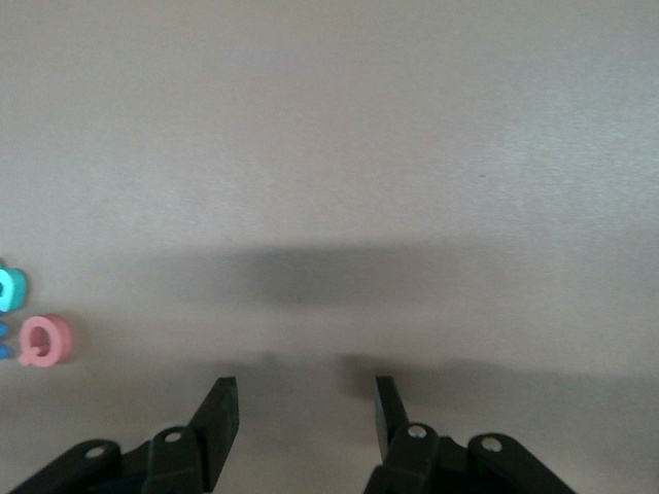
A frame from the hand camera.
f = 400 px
Point (386, 56) lies at roughly 18.1 cm from the camera.
Point (91, 410) lies at roughly 24.4 cm from the camera.
Point (599, 59) lies at roughly 15.9 cm from the camera.
Point (47, 138) lies at roughly 23.9 cm from the camera.
Point (72, 95) lies at roughly 23.1 cm from the camera.
Point (602, 378) lies at roughly 16.5 cm from the camera.
The z-distance from the camera to point (613, 80) is 15.8 cm.
The distance of point (599, 59) from point (47, 138) is about 29.1 cm.
